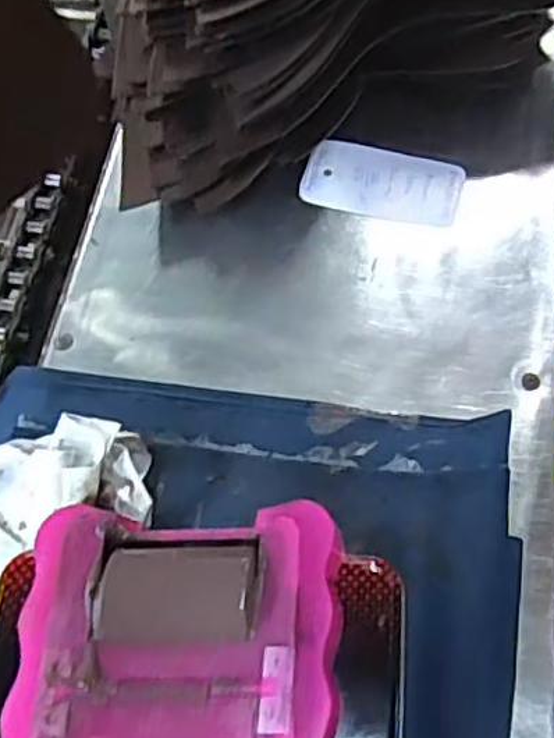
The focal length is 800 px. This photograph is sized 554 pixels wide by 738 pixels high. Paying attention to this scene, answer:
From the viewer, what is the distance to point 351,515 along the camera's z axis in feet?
1.412

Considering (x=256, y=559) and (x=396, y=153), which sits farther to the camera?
(x=396, y=153)

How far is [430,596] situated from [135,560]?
16.4 centimetres

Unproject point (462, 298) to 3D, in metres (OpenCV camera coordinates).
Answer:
(0.113, -0.043, 0.477)

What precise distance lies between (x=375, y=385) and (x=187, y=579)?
192 mm

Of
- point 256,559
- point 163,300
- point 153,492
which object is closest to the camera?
point 256,559

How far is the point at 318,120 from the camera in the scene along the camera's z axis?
0.487 metres

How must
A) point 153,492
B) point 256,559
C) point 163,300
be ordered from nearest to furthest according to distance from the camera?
point 256,559
point 153,492
point 163,300

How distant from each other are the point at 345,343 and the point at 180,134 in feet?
0.521

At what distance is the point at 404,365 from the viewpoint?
0.466 m

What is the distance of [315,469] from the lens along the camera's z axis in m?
0.444

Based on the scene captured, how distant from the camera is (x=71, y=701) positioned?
29.2cm

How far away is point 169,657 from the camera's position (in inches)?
11.59

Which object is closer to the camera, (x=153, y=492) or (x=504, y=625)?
(x=504, y=625)

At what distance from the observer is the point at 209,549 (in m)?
0.311

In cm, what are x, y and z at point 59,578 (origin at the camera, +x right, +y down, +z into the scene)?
(-7.5, 7.3, 30.9)

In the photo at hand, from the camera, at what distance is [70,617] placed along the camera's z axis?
303 mm

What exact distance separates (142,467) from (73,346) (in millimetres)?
93

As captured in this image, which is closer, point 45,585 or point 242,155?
point 45,585

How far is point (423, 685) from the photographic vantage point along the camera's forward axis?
1.278 ft

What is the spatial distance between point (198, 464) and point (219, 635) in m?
0.163

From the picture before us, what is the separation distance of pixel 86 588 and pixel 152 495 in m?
0.132

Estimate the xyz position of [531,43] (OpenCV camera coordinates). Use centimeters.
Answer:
(18.2, -23.5, 54.3)
